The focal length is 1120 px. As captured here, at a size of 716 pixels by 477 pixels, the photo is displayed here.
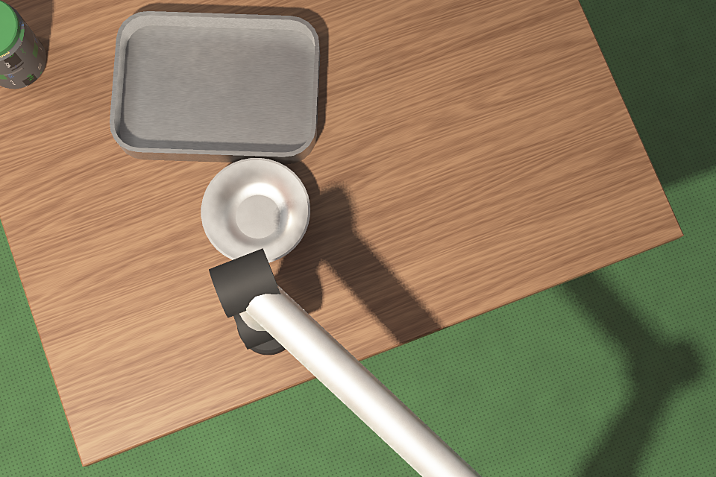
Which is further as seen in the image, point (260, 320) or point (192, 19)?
point (192, 19)

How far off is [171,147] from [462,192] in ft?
1.380

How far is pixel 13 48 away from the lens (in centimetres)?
150.5

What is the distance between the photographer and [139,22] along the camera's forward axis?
1.616m

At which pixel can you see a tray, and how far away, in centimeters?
[215, 87], 161.7 centimeters

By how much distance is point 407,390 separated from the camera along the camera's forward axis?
222.4cm

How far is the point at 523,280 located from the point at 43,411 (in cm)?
110.7

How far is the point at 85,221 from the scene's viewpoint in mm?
1582

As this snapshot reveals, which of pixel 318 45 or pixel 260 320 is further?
pixel 318 45

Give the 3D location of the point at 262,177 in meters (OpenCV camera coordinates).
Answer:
(-0.135, -0.087, 1.579)

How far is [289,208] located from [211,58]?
0.825 feet

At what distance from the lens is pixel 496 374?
223.1 centimetres

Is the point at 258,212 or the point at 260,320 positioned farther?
the point at 258,212

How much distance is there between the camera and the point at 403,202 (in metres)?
1.589

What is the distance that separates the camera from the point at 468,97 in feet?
5.310

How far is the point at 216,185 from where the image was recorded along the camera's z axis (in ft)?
5.117

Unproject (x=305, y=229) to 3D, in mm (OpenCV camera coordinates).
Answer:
(-72, -13, 1538)

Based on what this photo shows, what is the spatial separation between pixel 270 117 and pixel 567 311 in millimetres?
905
